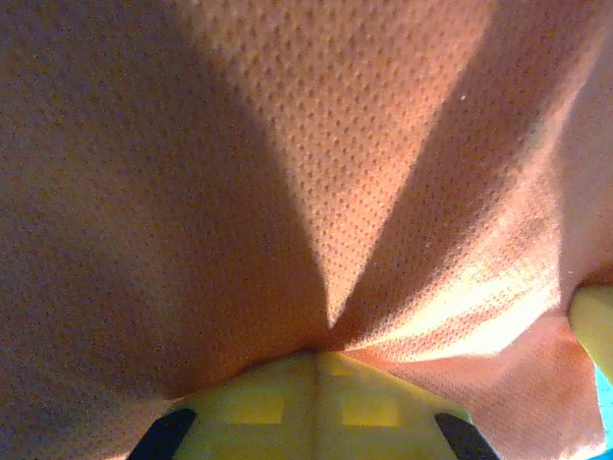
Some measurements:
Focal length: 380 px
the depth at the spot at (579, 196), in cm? 9.2 cm
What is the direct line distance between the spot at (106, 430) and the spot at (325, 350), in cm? 4.9 cm
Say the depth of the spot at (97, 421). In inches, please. 3.1 in
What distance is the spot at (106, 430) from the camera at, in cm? 8.0 cm
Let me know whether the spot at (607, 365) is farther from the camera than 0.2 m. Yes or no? no
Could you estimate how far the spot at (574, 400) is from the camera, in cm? 13.3 cm
